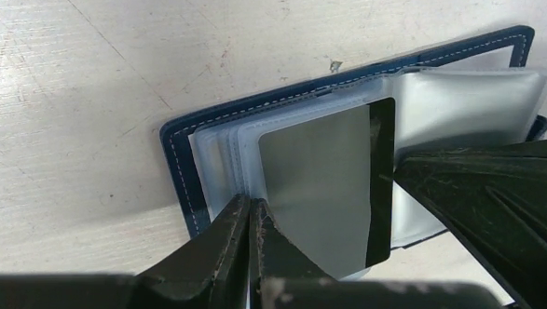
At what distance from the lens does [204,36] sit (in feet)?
0.41

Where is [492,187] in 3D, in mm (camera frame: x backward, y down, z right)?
(-153, 12, 82)

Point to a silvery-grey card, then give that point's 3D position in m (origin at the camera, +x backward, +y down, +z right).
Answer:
[322, 181], at (-0.159, 0.011, 0.019)

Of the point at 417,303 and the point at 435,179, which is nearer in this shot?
the point at 417,303

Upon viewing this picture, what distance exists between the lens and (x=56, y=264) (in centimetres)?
14.9

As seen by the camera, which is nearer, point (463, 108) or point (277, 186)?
point (277, 186)

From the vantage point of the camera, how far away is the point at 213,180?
148 mm

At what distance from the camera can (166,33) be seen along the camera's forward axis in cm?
12.1

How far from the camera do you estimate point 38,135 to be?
4.81 inches

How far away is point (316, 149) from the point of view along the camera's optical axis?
15.0cm

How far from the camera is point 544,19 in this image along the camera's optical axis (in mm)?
175

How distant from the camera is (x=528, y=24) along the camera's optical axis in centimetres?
17.3

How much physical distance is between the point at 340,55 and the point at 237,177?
0.06 meters

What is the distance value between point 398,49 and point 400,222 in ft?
0.28

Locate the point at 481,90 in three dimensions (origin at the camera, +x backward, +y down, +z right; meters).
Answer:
(-0.171, -0.027, 0.087)

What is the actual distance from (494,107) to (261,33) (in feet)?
0.37

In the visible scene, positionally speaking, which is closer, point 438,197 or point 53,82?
point 53,82

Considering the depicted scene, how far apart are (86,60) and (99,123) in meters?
0.02
